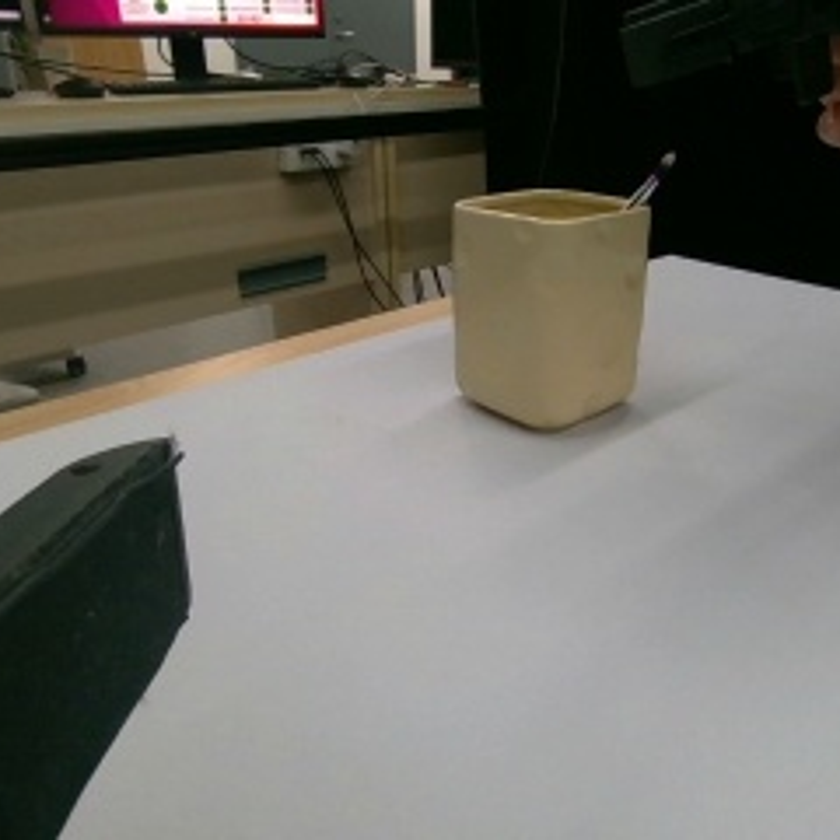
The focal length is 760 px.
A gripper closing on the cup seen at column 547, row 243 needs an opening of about 9.7 cm.
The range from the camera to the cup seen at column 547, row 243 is 35.4 cm.
